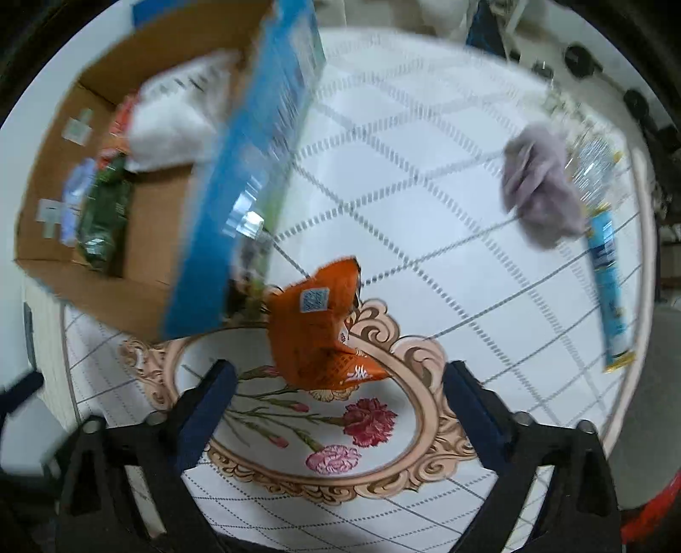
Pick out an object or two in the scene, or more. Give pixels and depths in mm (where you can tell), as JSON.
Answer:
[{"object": "clear plastic bottle", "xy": [596, 166]}, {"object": "orange packet", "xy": [319, 331], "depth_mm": 144}, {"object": "tablecloth", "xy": [426, 263], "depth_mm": 183}, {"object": "box", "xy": [238, 170], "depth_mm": 105}, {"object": "blue tube", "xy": [609, 280]}, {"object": "grey-lilac soft cloth", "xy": [539, 191], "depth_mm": 152}]

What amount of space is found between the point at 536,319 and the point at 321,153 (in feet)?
0.737

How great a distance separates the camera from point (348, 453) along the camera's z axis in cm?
19.3

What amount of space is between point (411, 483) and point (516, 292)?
0.636 feet

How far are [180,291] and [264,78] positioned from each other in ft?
0.352

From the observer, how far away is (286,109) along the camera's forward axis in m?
0.139

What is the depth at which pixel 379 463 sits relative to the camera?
0.625ft

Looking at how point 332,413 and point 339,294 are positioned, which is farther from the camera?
point 332,413

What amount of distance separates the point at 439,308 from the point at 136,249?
10.85 inches

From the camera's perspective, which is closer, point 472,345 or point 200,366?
point 472,345

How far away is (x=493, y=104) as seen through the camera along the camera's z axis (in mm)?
169

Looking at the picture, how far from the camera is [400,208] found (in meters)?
0.183

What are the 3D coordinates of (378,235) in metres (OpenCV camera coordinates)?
(0.028, -0.038, 0.185)

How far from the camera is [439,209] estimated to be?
0.180 meters

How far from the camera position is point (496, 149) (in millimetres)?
172

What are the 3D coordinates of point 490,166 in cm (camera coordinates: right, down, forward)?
(12.5, -10.2, 17.4)

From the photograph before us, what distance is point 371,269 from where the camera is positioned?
7.35 inches
